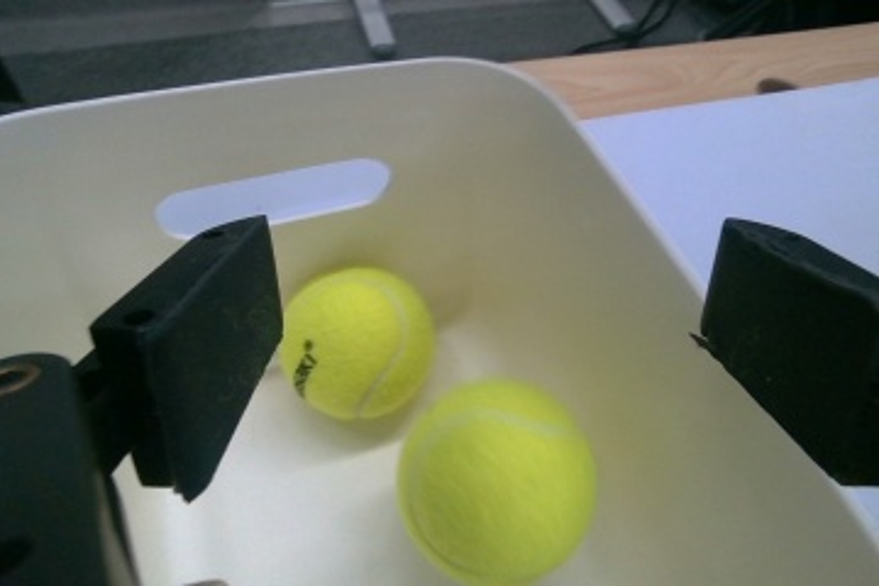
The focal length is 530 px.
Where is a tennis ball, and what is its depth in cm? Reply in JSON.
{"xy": [357, 347], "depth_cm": 20.8}
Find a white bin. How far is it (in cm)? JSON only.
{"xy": [504, 223], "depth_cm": 21.7}
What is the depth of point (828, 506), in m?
0.112
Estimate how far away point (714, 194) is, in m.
0.366
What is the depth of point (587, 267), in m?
0.179
